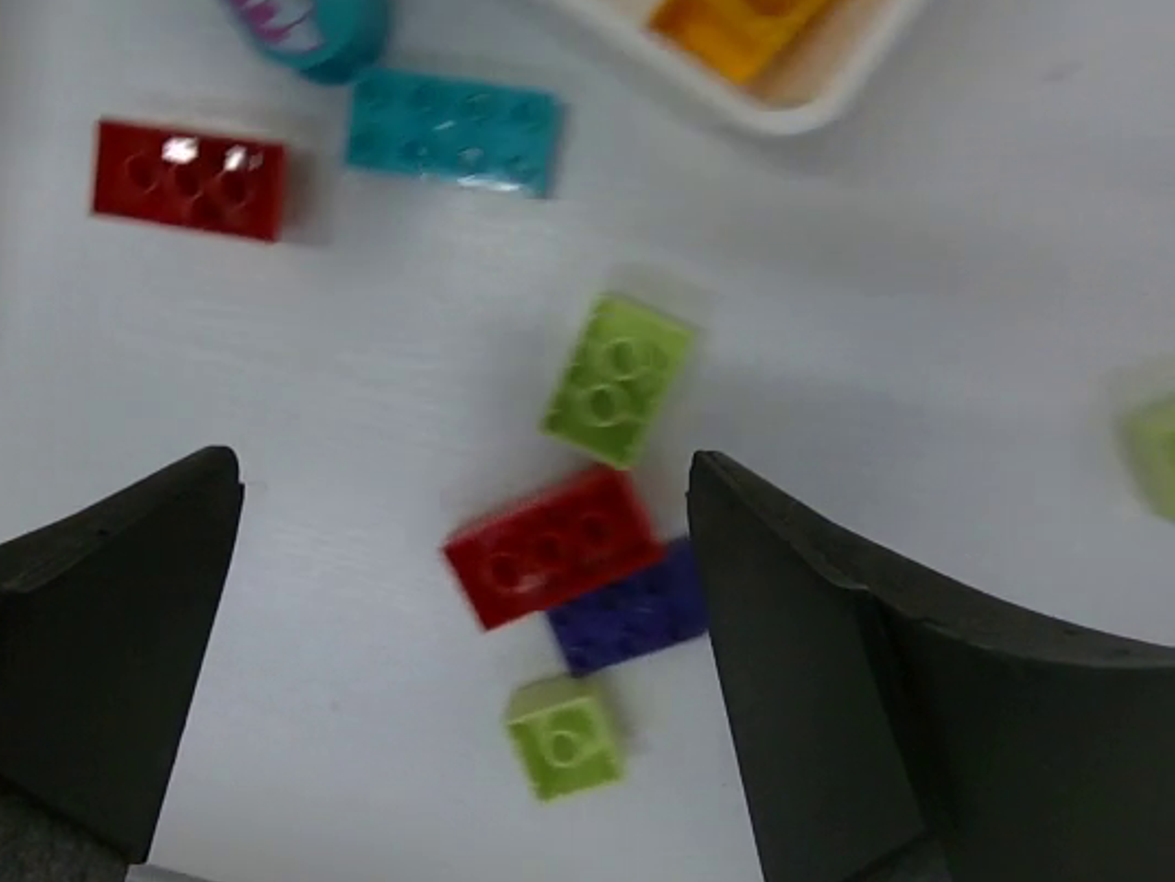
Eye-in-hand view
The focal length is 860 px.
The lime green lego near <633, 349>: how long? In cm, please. About 4.8 cm
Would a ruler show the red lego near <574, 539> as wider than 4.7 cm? No
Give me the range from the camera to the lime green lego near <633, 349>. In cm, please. About 26.1 cm
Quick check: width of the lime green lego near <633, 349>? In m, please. About 0.031 m
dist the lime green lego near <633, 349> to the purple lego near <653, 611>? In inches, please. About 3.5 in
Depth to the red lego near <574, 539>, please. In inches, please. About 10.7 in
